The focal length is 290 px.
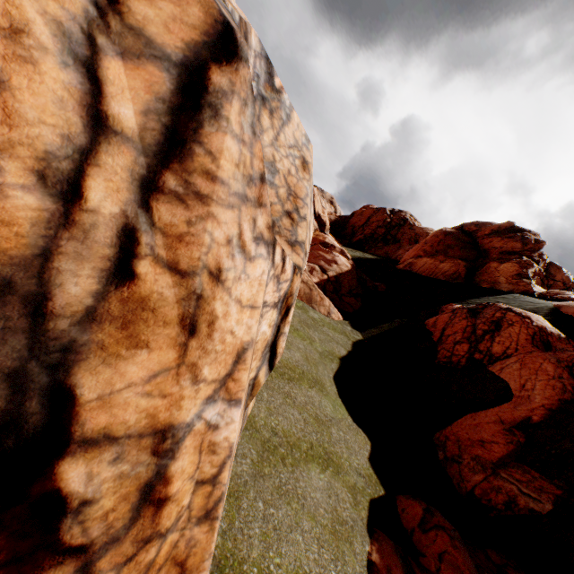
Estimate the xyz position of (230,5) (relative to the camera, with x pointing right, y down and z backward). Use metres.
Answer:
(-0.90, -4.52, -4.62)

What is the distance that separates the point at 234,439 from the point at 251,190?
3.89 meters

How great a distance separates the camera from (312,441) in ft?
27.1

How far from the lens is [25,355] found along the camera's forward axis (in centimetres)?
249

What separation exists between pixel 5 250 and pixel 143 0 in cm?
276

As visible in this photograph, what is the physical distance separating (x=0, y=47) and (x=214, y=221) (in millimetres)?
2141

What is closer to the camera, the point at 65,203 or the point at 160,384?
the point at 65,203

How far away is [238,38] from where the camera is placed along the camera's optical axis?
3.49 meters

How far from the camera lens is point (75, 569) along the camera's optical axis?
312cm

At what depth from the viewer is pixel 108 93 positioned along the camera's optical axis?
2729 mm

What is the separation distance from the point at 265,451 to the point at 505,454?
892 cm

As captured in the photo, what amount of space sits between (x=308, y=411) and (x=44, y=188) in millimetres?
8841

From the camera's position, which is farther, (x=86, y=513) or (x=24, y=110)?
(x=86, y=513)

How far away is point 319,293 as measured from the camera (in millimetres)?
18203

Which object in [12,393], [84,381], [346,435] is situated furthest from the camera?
[346,435]

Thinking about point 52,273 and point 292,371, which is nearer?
point 52,273

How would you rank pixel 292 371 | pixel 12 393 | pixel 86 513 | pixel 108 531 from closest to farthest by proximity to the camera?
pixel 12 393, pixel 86 513, pixel 108 531, pixel 292 371

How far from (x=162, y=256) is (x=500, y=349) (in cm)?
1606

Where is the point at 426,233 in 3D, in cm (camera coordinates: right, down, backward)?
(2209, -845, -4547)

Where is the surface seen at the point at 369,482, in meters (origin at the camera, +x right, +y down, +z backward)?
(2.40, 5.70, -8.38)

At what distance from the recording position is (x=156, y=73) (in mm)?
3018

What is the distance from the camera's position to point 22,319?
243cm

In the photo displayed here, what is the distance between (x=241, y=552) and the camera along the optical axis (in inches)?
196
